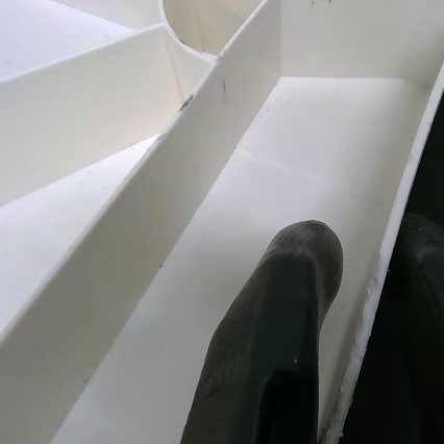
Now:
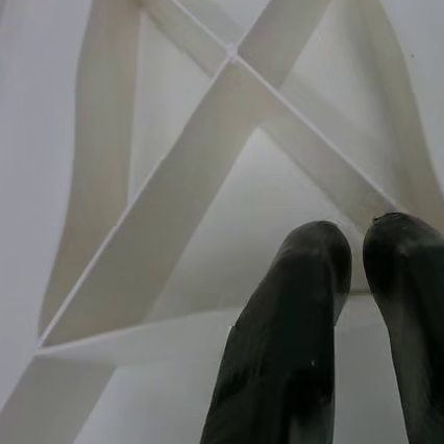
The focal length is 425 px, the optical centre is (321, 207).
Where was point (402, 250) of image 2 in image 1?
on the gripper
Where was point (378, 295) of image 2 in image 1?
on the gripper
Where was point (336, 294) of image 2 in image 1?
on the gripper
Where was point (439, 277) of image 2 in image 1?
on the gripper
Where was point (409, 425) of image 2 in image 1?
on the gripper
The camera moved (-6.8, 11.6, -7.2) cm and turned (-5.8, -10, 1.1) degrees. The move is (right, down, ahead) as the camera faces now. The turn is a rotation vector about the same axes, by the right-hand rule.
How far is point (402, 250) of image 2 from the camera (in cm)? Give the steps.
In image 1: it moves with the camera, so can't triangulate
Depth ≈ 7.7 cm
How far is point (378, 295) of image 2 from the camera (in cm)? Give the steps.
In image 1: it moves with the camera, so can't triangulate
Depth ≈ 9.1 cm
